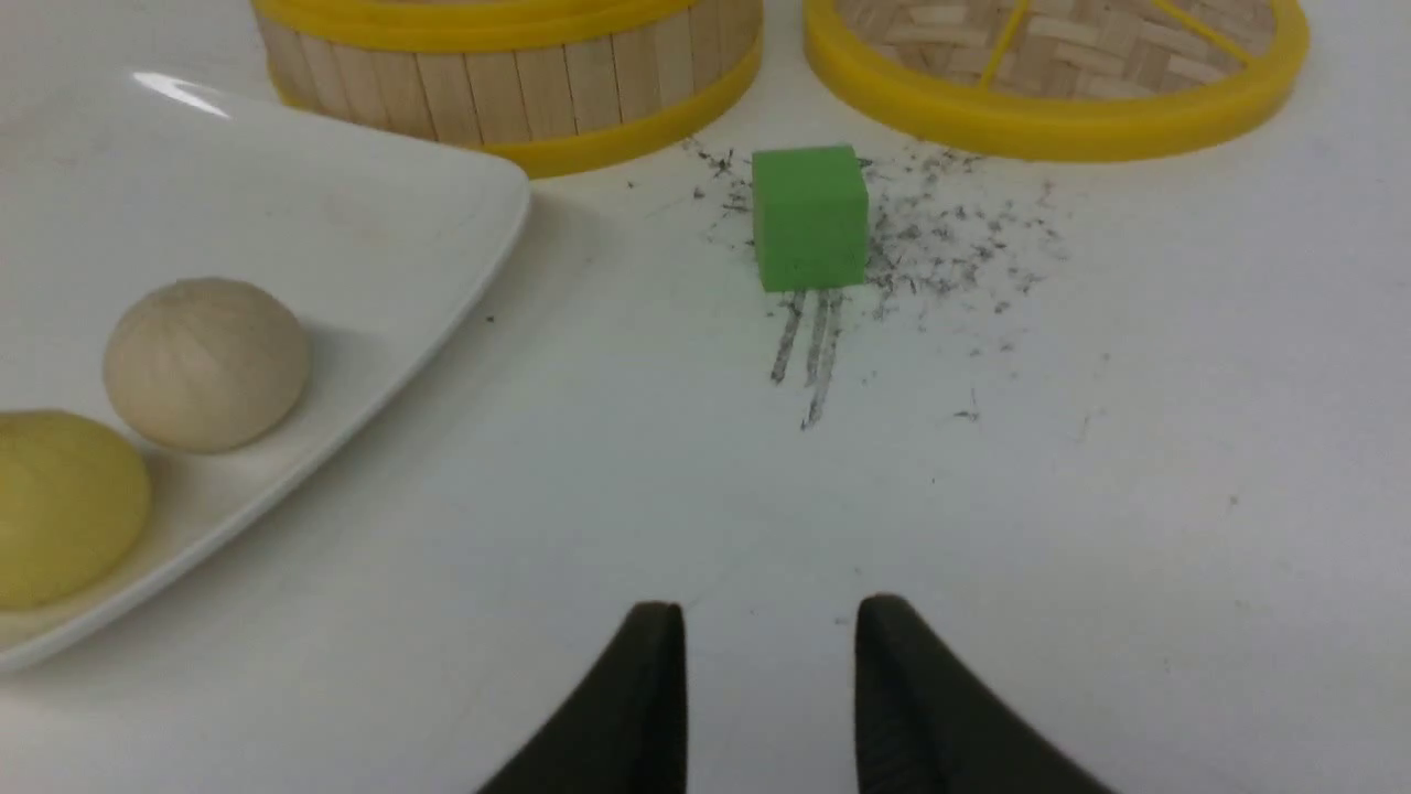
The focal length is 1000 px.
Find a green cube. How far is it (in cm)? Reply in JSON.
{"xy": [810, 189], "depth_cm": 32.7}
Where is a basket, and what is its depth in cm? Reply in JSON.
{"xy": [566, 84], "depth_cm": 37.5}
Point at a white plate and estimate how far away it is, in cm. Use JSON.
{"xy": [173, 180], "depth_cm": 39.5}
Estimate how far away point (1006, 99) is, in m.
0.393
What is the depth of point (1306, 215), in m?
0.364
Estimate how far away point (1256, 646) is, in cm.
24.1
